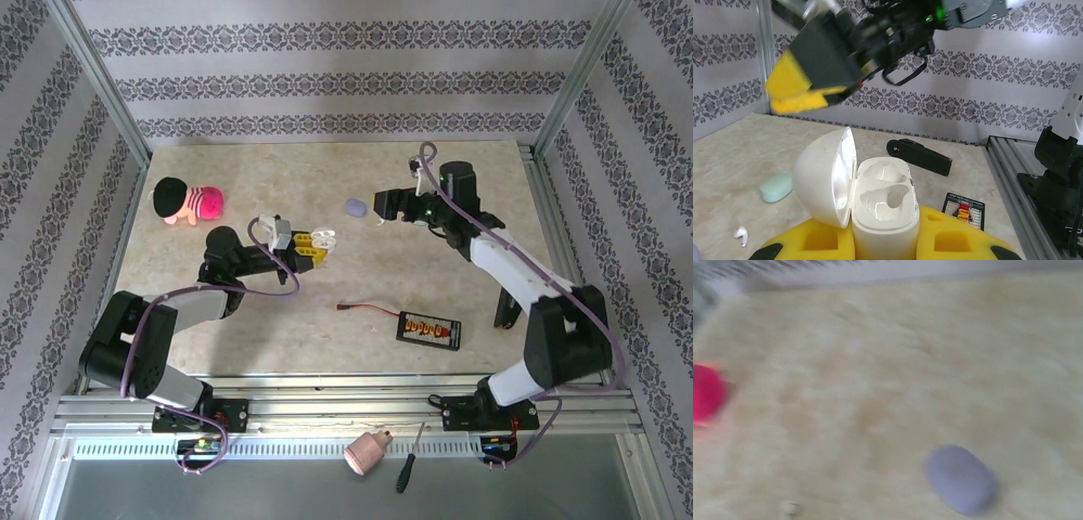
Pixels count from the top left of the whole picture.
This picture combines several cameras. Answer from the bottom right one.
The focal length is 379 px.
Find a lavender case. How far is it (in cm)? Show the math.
Position in the image: (961, 478)
Edges: (933, 451), (989, 507)
Apparent span = sqrt((989 - 933)^2 + (507 - 451)^2) = 79 px
Actual span: about 6.1 cm
Depth = focal length * actual span / apparent span = 379 * 6.1 / 79 = 29.3 cm
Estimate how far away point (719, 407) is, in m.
0.547
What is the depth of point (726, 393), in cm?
55.5
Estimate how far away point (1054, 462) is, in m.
0.290
